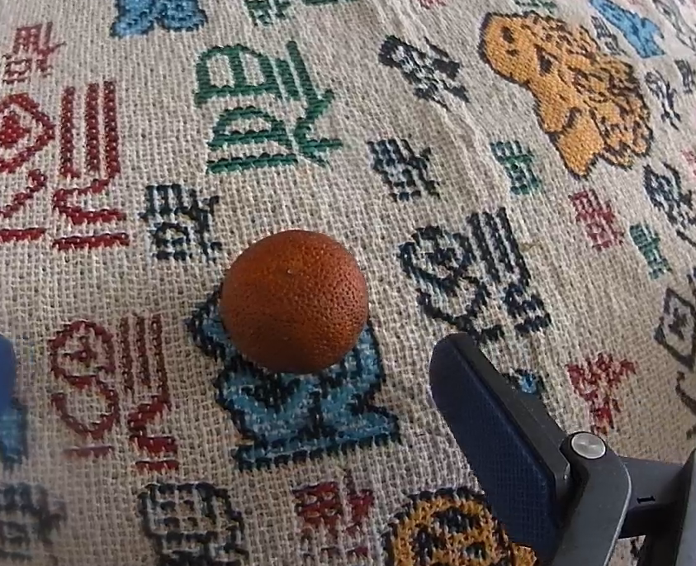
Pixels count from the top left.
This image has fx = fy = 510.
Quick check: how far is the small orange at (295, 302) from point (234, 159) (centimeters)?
It comes to 5.9 cm.
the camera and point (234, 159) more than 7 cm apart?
yes
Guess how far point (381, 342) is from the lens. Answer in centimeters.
Somewhere near 13.0 cm.
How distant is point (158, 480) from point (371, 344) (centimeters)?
The distance is about 6.1 cm.
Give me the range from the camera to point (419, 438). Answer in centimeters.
Estimated at 12.3 cm.
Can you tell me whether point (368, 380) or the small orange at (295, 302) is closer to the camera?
The small orange at (295, 302) is nearer.
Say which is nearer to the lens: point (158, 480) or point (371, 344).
Looks like point (158, 480).
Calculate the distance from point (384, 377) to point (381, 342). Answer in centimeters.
~0.9 cm
